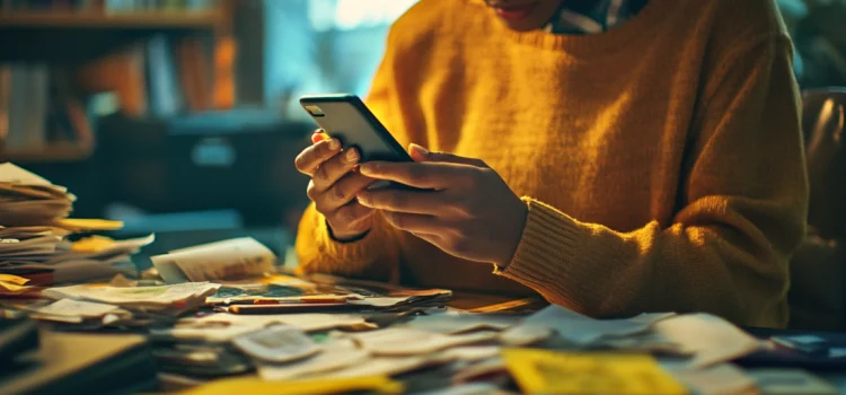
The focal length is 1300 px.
How much distance separates the camera from the dark phone case at (357, 130) in m?
Answer: 1.2
Let me know whether the ribbed sweater cuff at (545, 252) exceeds 0.1 m in width. (Y/N)
Answer: N
What is the depth value of the ribbed sweater cuff at (545, 252) in m?
Answer: 1.2
